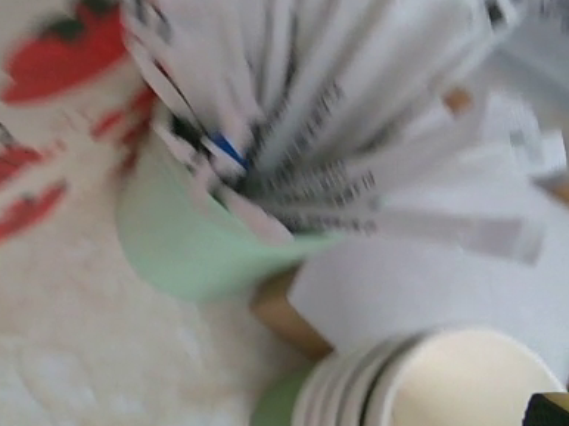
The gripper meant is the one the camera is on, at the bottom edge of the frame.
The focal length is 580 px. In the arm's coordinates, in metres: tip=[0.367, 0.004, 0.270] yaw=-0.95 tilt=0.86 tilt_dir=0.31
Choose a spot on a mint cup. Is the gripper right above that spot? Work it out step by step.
Mint cup: pixel (186, 245)
Where the gripper would land: (79, 414)
Offset right in the picture ~ 0.031 m
Offset up in the picture ~ 0.074 m
Picture right, in the arm's axes = (cos(yaw), sin(yaw)) = (cos(-0.95), sin(-0.95)) = (0.582, -0.813)
Picture up, in the arm's axes = (-sin(yaw), cos(yaw)) = (0.813, 0.582)
Move = offset right * picture right + offset up * picture up = 0.031 * (0.582, -0.813) + 0.074 * (0.813, 0.582) = (0.078, 0.018) m
New position = tip + move = (0.367, 0.004) + (0.078, 0.018) = (0.445, 0.022) m
Distance to move = sqrt(0.078**2 + 0.018**2) = 0.080 m
Lined up (within 0.02 m)? 0.080 >= 0.02, so no
